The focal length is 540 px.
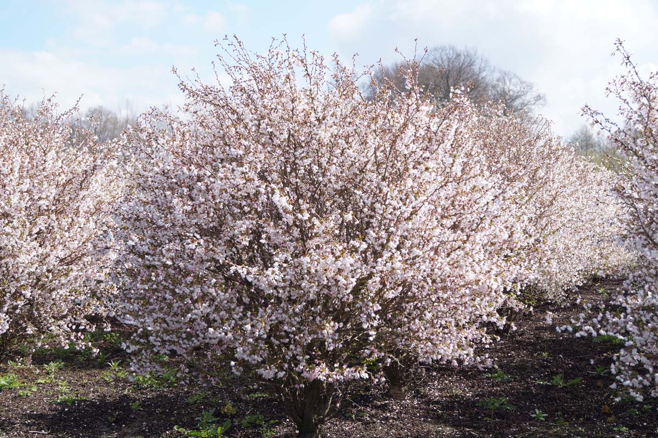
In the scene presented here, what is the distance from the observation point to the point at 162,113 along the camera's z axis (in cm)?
669

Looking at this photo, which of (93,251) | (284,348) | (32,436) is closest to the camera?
(284,348)

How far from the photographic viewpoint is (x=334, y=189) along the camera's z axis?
536 cm

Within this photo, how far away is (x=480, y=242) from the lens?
18.0ft

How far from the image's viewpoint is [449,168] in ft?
19.7

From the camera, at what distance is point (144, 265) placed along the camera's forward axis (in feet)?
18.1

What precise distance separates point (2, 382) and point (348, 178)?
603cm

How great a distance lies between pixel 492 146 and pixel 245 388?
794cm

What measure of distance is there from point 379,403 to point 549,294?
16.2 feet

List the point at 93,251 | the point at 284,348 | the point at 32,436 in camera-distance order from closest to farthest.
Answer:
the point at 284,348 < the point at 32,436 < the point at 93,251

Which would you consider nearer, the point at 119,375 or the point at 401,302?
the point at 401,302

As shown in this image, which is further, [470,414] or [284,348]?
[470,414]

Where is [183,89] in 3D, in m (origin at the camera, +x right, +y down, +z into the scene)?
(-1.68, -1.49, 6.25)

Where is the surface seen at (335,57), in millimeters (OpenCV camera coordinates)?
(71, -1810, 6066)

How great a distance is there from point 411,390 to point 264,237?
3.95m

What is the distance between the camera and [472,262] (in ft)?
17.1

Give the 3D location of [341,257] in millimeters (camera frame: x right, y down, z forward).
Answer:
(102, 321, 4469)

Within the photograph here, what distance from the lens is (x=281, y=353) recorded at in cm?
517

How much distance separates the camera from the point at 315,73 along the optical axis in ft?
20.1

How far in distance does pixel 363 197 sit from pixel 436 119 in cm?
190

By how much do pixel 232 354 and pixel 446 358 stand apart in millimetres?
2122

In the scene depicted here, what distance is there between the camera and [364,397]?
7238 millimetres

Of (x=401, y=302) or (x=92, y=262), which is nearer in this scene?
(x=401, y=302)
